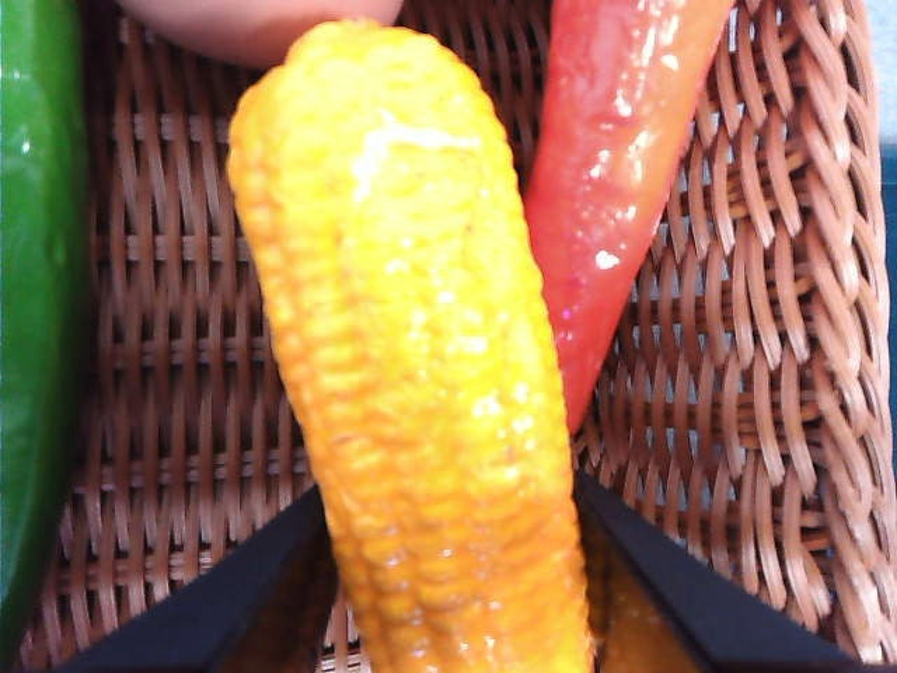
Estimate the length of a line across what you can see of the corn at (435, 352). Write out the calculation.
Physical size ≈ 4.0 cm
Edges: (286, 389), (550, 325)
Apparent size = sqrt((550 - 286)^2 + (389 - 325)^2) = 272 px
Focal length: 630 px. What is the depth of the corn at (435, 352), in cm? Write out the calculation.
Depth = focal length * physical size / apparent size = 630 * 4.0 / 272 = 9.3 cm
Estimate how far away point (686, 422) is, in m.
0.133
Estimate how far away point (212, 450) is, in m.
0.140
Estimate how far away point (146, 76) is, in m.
0.139
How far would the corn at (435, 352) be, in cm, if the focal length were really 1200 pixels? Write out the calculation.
Depth = focal length * physical size / apparent size = 1200 * 4.0 / 272 = 17.6 cm
